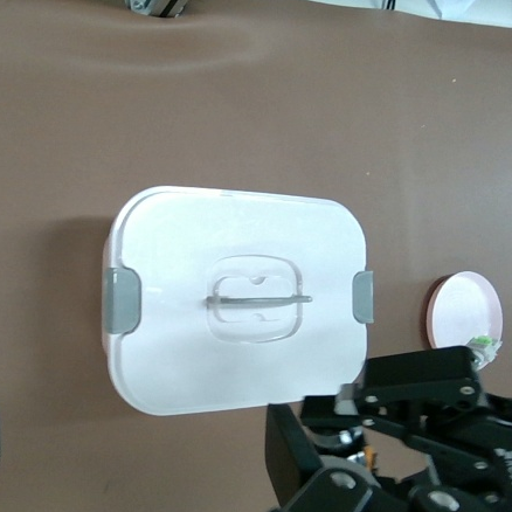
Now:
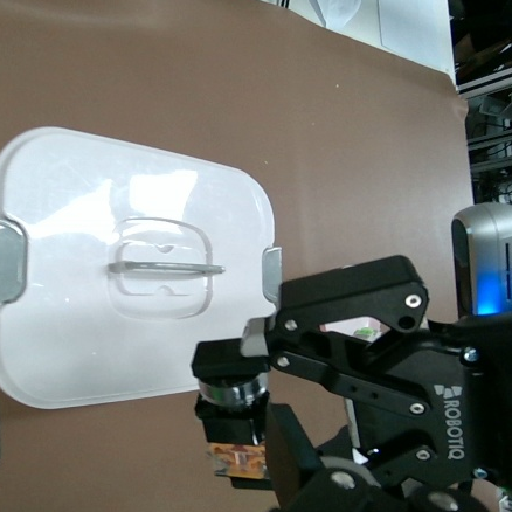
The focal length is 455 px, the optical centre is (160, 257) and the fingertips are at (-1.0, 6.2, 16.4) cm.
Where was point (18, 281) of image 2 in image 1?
[134, 316]
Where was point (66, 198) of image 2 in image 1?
[170, 246]
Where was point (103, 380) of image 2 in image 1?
[205, 393]
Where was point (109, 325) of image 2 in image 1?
[208, 348]
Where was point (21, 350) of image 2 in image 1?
[138, 369]
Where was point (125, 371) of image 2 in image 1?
[223, 385]
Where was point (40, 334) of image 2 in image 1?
[153, 357]
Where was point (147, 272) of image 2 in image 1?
[241, 304]
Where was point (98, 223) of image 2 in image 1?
[198, 265]
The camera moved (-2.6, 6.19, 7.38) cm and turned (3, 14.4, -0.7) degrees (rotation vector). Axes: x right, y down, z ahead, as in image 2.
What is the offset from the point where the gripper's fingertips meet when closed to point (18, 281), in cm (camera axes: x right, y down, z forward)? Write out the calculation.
Same point in image 1: (134, 316)
Lens distortion: small
Corrected for the turn = (134, 316) rotated by (-3, -14.4, 0.7) degrees = (13, 343)
Disparity in y = 343 - 281 = 62 px
Pixels from centre = 343 - 257 = 86 px
Depth = (focal length * move down - pixels from centre * move ahead) / disparity = (455 * 6.19 - 86 * 7.38) / 62 = (2816.45 - 634.68) / 62 = 2181.77 / 62 = 35.2 cm
Right of the camera = (x - centre x) * depth / focal length = (18 - 160) * 35.2 / 455 = -11.0 cm
Down from the camera = (y - centre y) * depth / focal length = (281 - 257) * 35.2 / 455 = 1.9 cm
Offset = (right, down, depth) - fingertips = (-11.0, 1.9, 35.2) - (-1.0, 6.2, 16.4) = (-10.0, -4.3, 18.8) cm
Between the fingers? no
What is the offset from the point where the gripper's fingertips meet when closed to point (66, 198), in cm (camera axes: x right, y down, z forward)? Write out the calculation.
Same point in image 1: (170, 246)
Lens distortion: small
Corrected for the turn = (170, 246) rotated by (-3, -14.4, 0.7) degrees = (54, 269)
Disparity in y = 269 - 198 = 71 px
Pixels from centre = 269 - 257 = 12 px
Depth = (focal length * move down - pixels from centre * move ahead) / disparity = (455 * 6.19 - 12 * 7.38) / 71 = (2816.45 - 88.56) / 71 = 2727.89 / 71 = 38.4 cm
Right of the camera = (x - centre x) * depth / focal length = (66 - 160) * 38.4 / 455 = -7.9 cm
Down from the camera = (y - centre y) * depth / focal length = (198 - 257) * 38.4 / 455 = -5.0 cm
Offset = (right, down, depth) - fingertips = (-7.9, -5.0, 38.4) - (-1.0, 6.2, 16.4) = (-6.9, -11.2, 22.0) cm
Between the fingers? no
